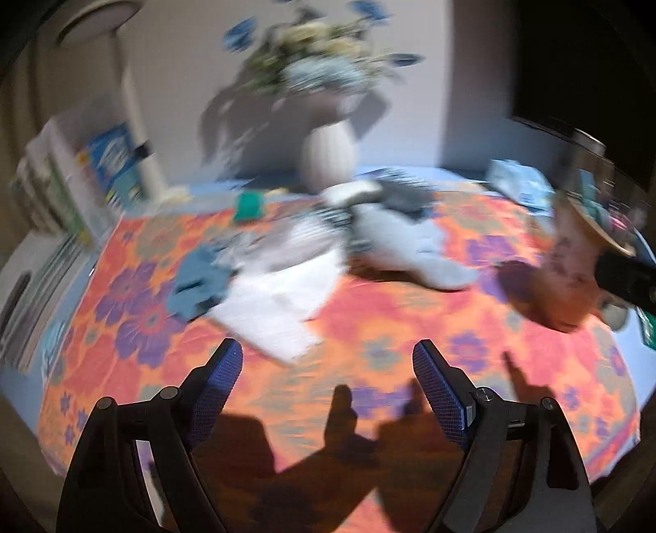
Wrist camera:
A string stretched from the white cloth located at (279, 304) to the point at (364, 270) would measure 9.5 cm.
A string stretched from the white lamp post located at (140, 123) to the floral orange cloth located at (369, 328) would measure 53.8 cm.
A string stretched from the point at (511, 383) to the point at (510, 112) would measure 44.0 cm.
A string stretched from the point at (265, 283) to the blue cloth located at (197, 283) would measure 7.9 cm.
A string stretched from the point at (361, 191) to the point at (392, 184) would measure 5.6 cm.
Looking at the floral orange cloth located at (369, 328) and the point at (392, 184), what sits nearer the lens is the floral orange cloth located at (369, 328).
